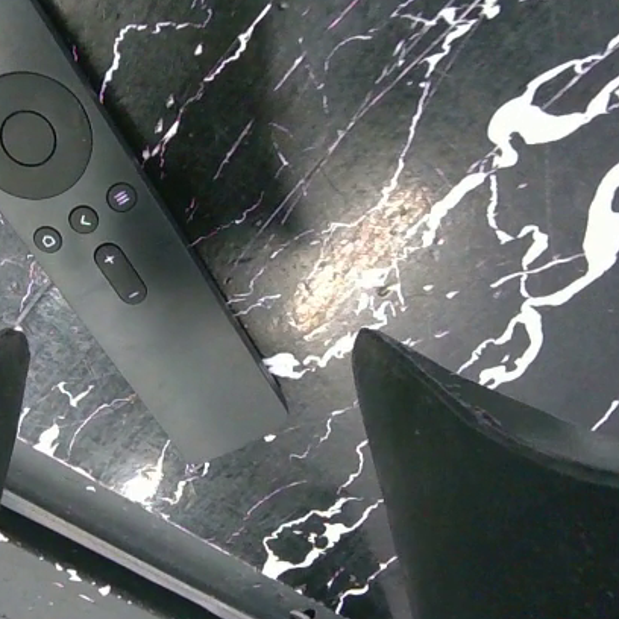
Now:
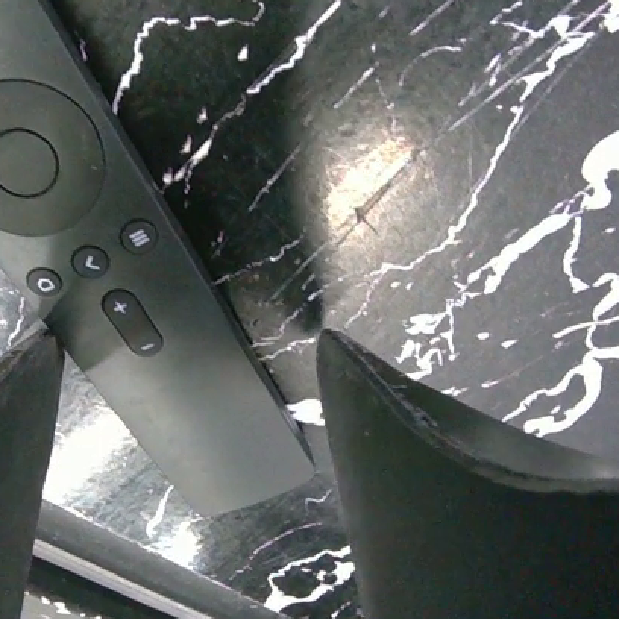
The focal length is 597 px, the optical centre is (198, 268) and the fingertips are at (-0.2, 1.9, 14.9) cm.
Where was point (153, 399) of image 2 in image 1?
[142, 345]
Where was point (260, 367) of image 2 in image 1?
[235, 322]
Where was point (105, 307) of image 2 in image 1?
[97, 259]
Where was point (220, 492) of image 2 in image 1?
[207, 438]
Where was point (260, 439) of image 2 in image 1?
[238, 385]
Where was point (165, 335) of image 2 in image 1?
[148, 284]
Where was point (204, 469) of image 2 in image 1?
[191, 415]
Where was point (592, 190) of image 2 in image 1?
[500, 151]
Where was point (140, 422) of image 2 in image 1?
[132, 367]
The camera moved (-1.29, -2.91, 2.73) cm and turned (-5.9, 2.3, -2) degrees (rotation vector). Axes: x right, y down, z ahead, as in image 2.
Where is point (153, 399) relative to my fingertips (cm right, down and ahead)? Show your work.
Same point in image 1: (142, 345)
Lens distortion: small
Without the rotation = (142, 345) rotated by (5.9, -2.3, 2) degrees = (117, 281)
Parallax in y = 281 - 399 = -118 px
Pixels from centre = 281 - 268 = 13 px
Depth = (focal length * move down - pixels from centre * move ahead) / parallax = (597 * (-2.91) - 13 * 2.73) / (-118) = (-1737.27 - 35.49) / (-118) = -1772.76 / (-118) = 15.0 cm
Right of the camera = (x - centre x) * depth / focal length = (153 - 198) * 15.0 / 597 = -1.1 cm
Down from the camera = (y - centre y) * depth / focal length = (399 - 268) * 15.0 / 597 = 3.3 cm
Offset = (right, down, depth) - fingertips = (-1.1, 3.3, 15.0) - (-0.2, 1.9, 14.9) = (-0.9, 1.4, 0.1) cm
Between the fingers? maybe
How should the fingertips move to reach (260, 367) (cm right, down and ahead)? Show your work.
Same point in image 1: (235, 322)
Lens distortion: small
Without the rotation = (235, 322) rotated by (5.9, -2.3, 2) degrees = (210, 261)
Parallax in y = 261 - 367 = -106 px
Pixels from centre = 261 - 268 = -7 px
Depth = (focal length * move down - pixels from centre * move ahead) / parallax = (597 * (-2.91) - (-7) * 2.73) / (-106) = (-1737.27 - (-19.11)) / (-106) = -1718.16 / (-106) = 16.2 cm
Right of the camera = (x - centre x) * depth / focal length = (260 - 198) * 16.2 / 597 = 1.7 cm
Down from the camera = (y - centre y) * depth / focal length = (367 - 268) * 16.2 / 597 = 2.7 cm
Offset = (right, down, depth) - fingertips = (1.7, 2.7, 16.2) - (-0.2, 1.9, 14.9) = (1.9, 0.8, 1.3) cm
Between the fingers? maybe
